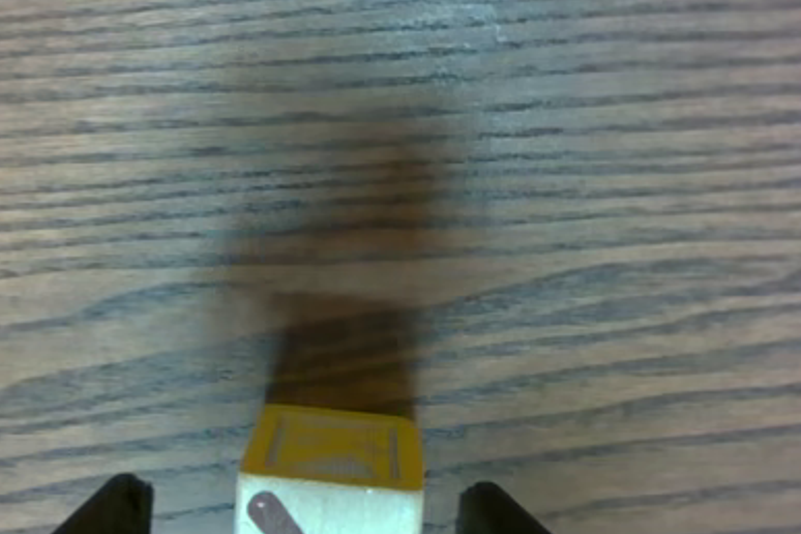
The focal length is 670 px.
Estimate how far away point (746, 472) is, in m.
0.132
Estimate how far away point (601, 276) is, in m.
0.127
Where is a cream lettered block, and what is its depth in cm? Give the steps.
Pixel: (328, 510)
Endpoints: (237, 522), (419, 531)
Size in the image = √((419 - 237)² + (531 - 522)²) = 182 px
Physical size ≈ 2.9 cm
Depth = focal length × physical size / size in the image = 670 × 2.9 / 182 = 10.7 cm
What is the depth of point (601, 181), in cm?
12.4
